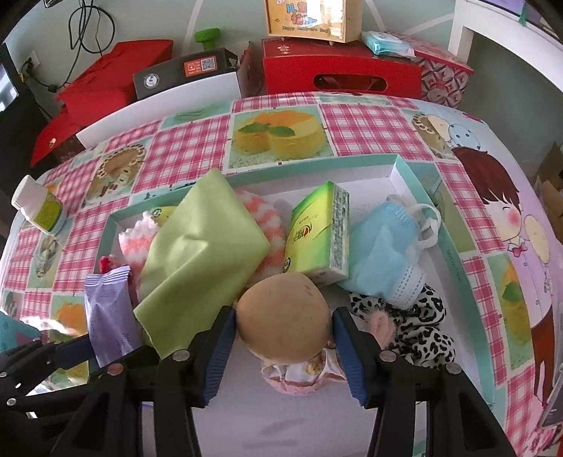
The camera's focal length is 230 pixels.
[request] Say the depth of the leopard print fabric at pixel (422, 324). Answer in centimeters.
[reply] 11.1 cm.
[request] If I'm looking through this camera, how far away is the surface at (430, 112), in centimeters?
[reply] 29.0 cm.
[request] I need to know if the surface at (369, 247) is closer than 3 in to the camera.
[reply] No.
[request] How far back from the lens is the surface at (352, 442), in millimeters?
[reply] 100 mm.
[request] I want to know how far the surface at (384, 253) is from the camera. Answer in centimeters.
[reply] 13.0 cm.
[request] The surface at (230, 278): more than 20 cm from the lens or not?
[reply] No.
